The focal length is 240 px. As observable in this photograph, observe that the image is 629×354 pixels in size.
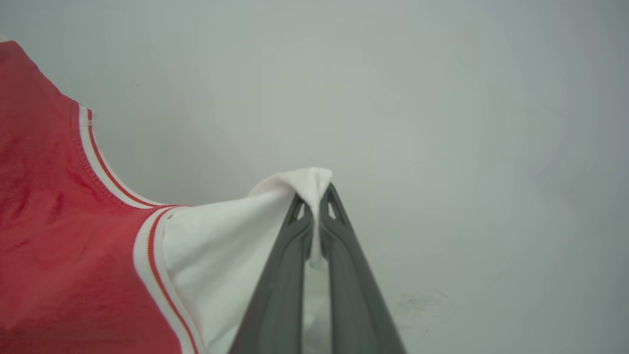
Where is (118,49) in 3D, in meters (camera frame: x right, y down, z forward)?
(-0.370, -0.237, 0.436)

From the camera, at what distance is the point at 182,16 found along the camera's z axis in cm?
40.1

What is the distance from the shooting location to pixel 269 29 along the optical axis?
385 millimetres

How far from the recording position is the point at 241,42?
15.71 inches

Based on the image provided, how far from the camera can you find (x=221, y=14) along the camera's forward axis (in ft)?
1.283

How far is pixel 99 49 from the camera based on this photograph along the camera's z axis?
441 millimetres

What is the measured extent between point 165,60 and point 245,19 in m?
0.172

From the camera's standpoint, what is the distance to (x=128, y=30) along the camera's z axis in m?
0.421

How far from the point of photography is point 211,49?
0.412 m

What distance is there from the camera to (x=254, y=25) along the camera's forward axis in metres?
0.388

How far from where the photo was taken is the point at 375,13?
349mm

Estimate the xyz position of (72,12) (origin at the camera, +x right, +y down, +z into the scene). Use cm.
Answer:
(-45.9, -30.9, 42.2)

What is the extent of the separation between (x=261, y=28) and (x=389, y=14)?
20.1 centimetres

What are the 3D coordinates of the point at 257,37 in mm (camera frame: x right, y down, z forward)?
(-92, -227, 392)
